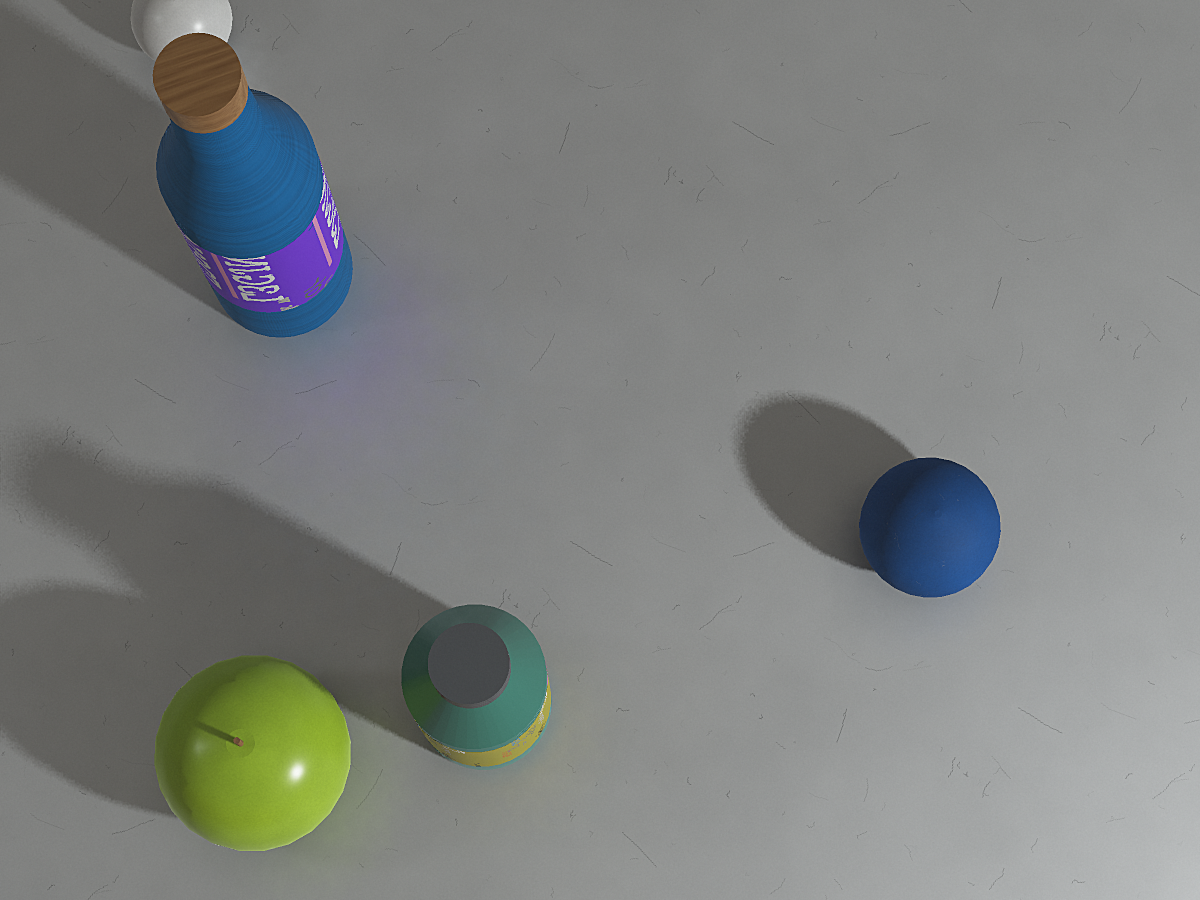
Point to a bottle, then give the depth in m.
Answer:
[477, 686], 0.939 m

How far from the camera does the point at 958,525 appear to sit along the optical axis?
3.328 ft

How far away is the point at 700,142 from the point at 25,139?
291mm

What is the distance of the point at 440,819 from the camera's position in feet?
3.430

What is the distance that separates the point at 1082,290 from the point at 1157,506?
0.320 feet

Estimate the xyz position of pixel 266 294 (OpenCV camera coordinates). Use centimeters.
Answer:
(-13.3, -6.2, 102.6)

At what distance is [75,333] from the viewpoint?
1091 millimetres

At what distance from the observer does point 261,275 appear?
3.281 feet

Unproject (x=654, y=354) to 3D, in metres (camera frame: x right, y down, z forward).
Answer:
(0.023, -0.040, 1.087)

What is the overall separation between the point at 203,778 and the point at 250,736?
0.024 meters

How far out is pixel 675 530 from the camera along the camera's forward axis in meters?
1.071

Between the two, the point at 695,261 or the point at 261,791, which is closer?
the point at 261,791

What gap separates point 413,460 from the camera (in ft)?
3.536

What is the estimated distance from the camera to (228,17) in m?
1.093

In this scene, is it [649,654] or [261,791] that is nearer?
[261,791]

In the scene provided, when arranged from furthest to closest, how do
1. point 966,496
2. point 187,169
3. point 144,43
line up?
point 144,43 → point 966,496 → point 187,169

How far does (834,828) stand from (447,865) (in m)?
0.157

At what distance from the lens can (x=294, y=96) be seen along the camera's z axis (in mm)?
1113
